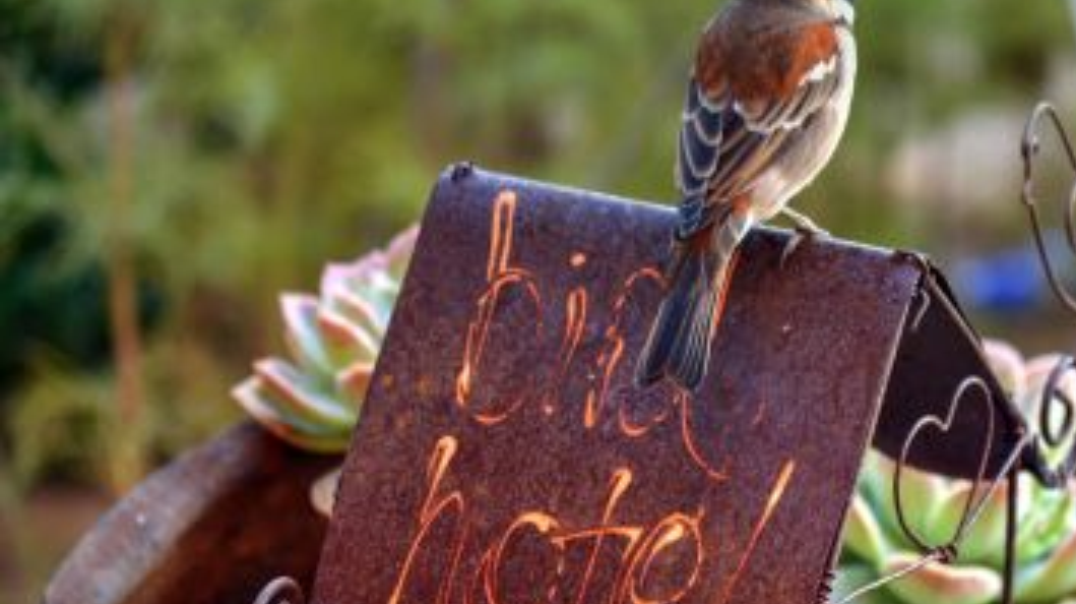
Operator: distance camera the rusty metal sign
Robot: About 1042 mm.
